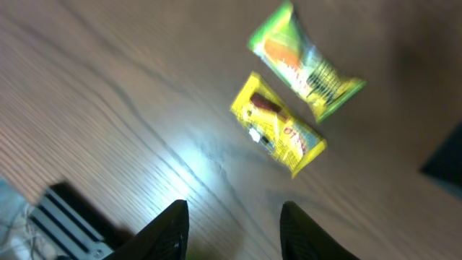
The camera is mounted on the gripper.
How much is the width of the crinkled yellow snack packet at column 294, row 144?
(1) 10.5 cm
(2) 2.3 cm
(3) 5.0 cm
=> (3) 5.0 cm
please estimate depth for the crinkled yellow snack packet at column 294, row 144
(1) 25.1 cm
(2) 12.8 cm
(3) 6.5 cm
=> (1) 25.1 cm
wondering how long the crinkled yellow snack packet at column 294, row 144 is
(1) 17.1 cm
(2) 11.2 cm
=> (2) 11.2 cm
